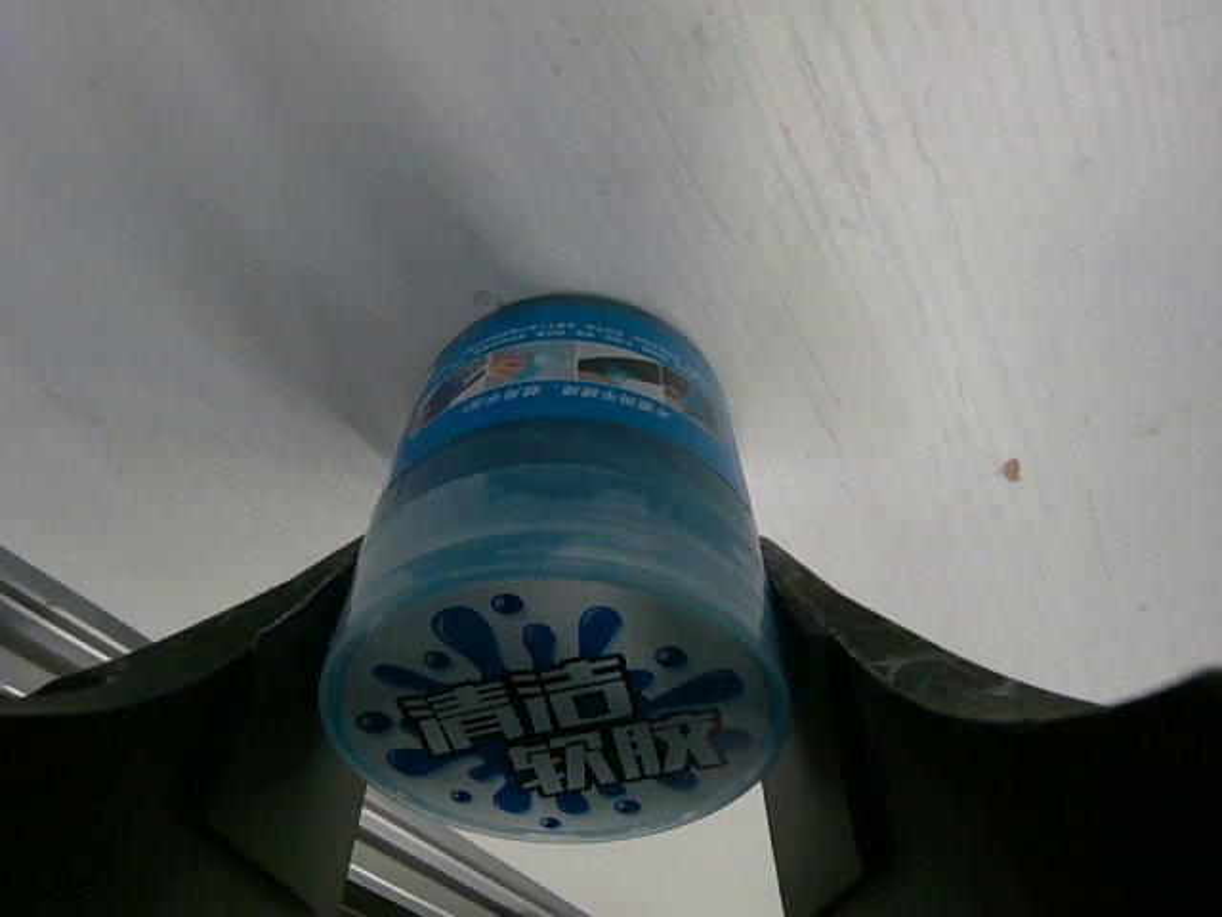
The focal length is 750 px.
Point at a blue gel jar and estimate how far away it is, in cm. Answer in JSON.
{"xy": [554, 669], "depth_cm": 9.3}
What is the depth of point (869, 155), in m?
0.12
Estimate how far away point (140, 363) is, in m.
0.15
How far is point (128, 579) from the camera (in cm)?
18.4
